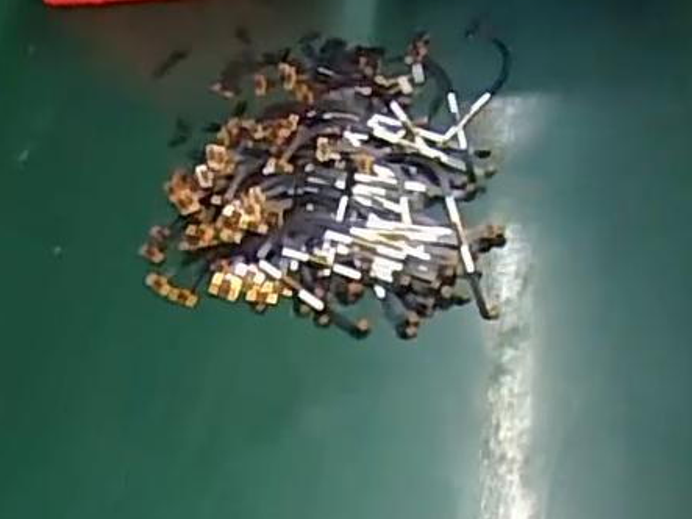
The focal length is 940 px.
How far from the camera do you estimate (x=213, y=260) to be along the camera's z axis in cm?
36.3

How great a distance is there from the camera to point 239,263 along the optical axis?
0.358 m

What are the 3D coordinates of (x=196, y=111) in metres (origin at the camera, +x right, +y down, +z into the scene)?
(-0.063, -0.063, 0.410)

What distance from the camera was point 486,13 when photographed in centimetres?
40.0

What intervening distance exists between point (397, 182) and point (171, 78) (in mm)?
126

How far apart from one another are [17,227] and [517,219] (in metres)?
0.197

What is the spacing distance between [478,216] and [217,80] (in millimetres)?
140

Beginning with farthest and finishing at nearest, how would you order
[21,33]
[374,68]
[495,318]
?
[21,33] > [374,68] > [495,318]

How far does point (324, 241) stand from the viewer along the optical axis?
1.161ft

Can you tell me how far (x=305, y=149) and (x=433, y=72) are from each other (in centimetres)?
6.3

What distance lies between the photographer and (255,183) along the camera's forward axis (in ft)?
1.232

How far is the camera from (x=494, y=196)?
0.353 metres

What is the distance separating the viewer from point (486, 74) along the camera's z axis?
0.383 m

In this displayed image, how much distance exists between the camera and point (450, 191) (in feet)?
1.165

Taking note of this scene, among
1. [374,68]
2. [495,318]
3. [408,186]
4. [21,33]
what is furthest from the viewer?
[21,33]

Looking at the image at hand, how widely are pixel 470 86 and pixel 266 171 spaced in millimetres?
90

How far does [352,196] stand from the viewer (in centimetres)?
36.2

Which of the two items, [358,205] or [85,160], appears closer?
[358,205]

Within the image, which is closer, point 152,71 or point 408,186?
point 408,186

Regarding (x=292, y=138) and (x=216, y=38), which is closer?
(x=292, y=138)

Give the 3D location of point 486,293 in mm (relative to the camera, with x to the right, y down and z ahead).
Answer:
(50, 12, 330)

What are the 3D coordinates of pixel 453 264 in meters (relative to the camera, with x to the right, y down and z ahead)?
(0.039, 0.002, 0.338)

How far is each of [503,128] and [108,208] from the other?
16.1 cm
